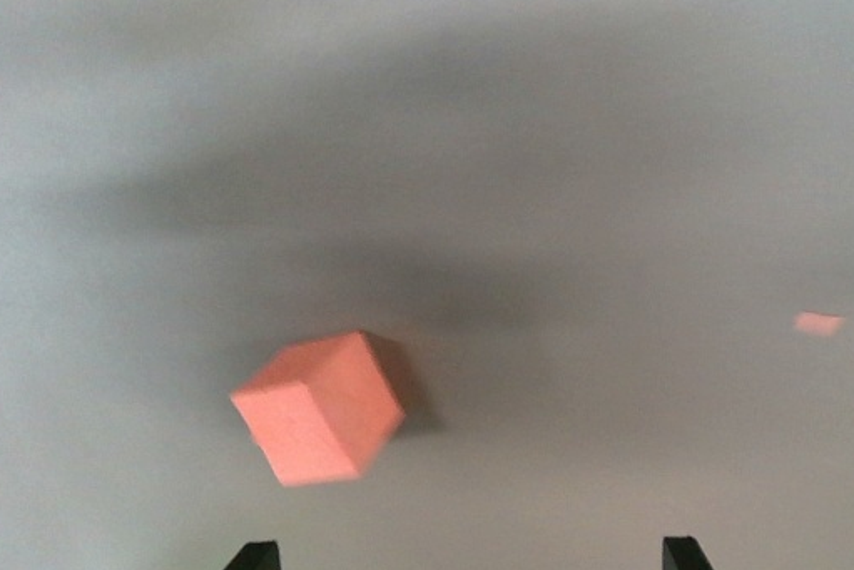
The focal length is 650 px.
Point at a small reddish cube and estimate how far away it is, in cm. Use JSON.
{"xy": [320, 413], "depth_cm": 33.0}
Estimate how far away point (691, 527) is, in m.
0.394
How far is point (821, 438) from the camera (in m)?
0.344
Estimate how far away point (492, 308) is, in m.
0.366
